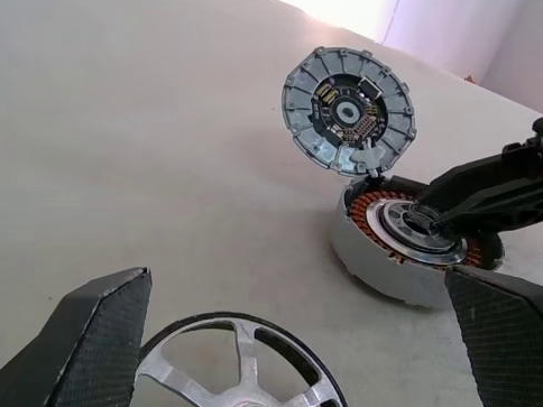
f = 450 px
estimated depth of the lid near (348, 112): 0.258 m
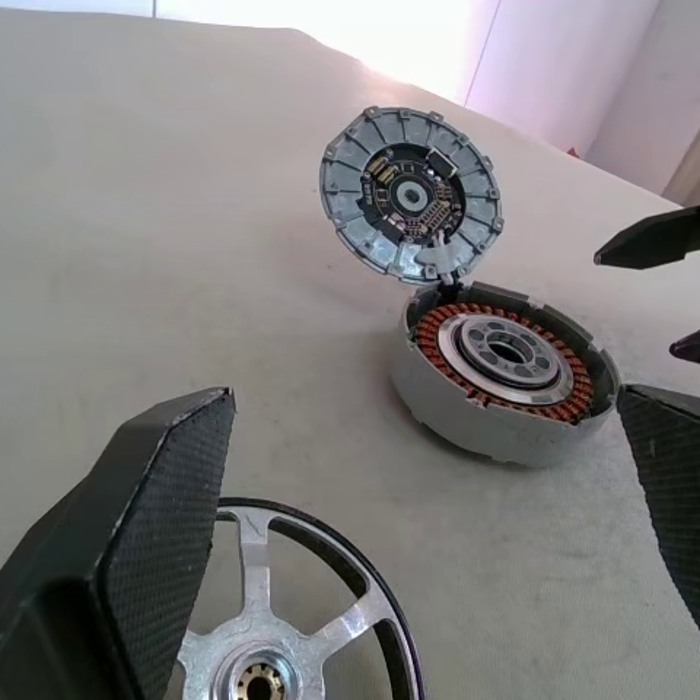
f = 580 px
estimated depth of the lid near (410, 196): 0.246 m
